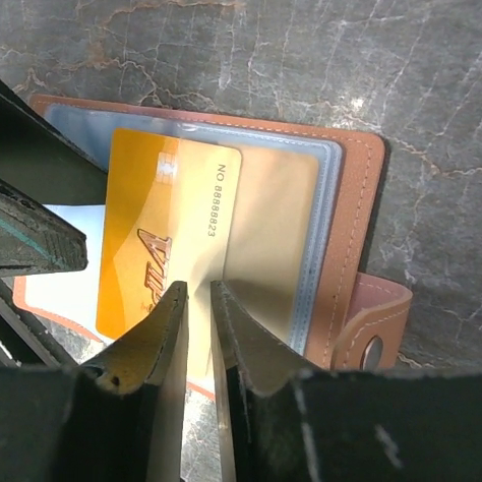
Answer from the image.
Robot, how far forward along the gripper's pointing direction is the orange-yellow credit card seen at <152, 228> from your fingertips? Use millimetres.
Approx. 24 millimetres.

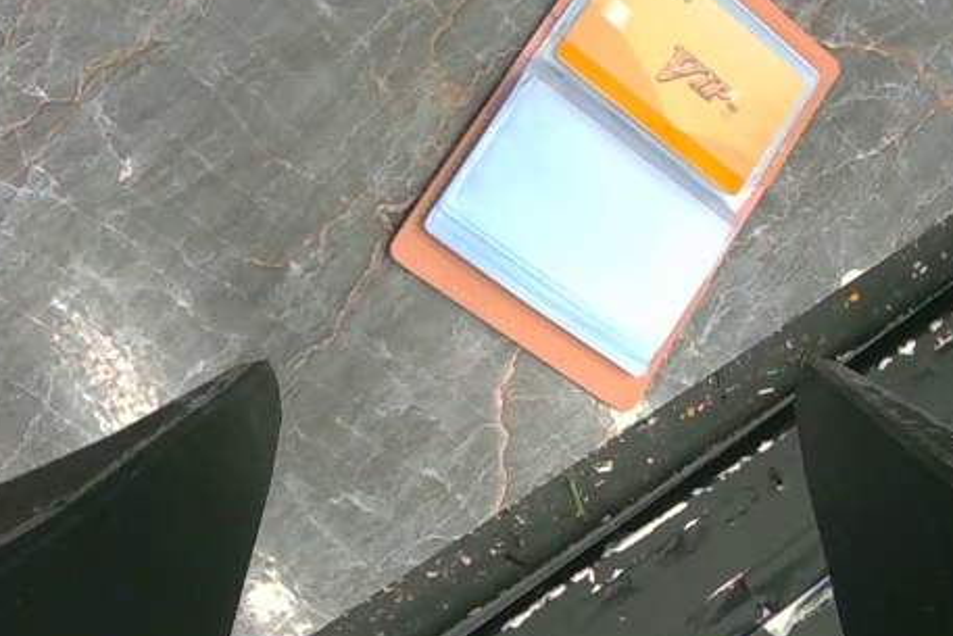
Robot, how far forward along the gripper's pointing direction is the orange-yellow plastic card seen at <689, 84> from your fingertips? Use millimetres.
Approx. 177 millimetres.

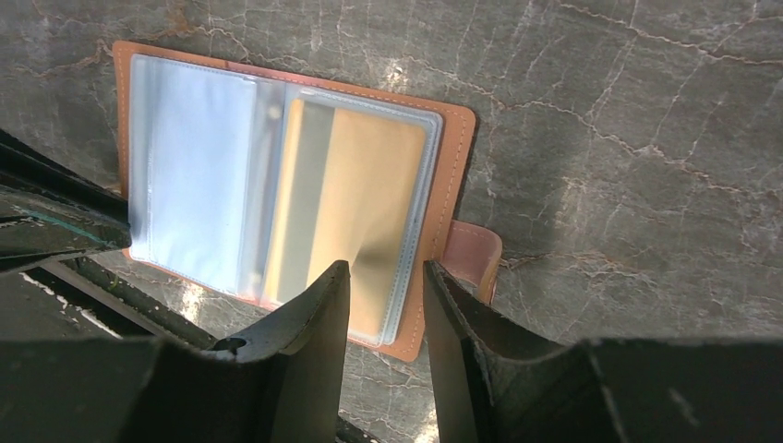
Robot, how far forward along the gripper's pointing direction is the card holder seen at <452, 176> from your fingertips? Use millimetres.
Approx. 23 millimetres.

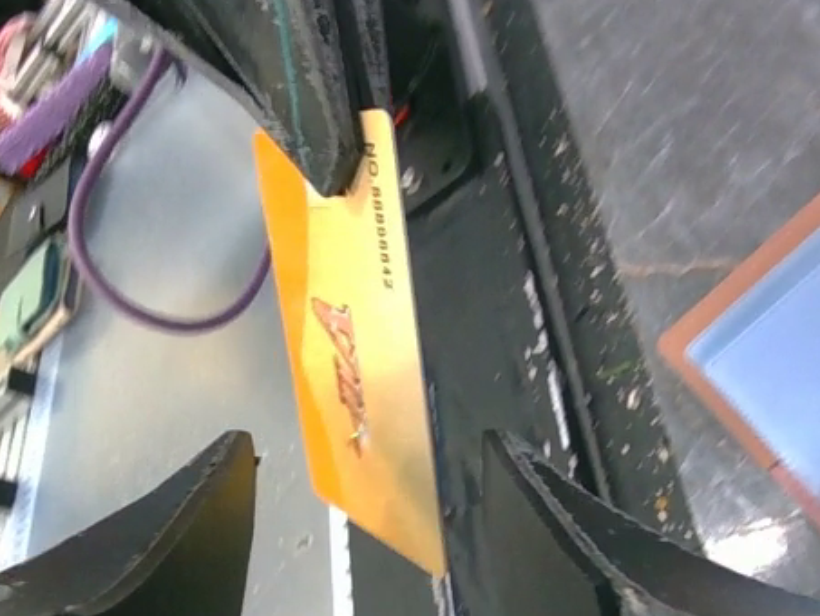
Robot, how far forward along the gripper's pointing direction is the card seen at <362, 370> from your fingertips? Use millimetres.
Approx. 10 millimetres.

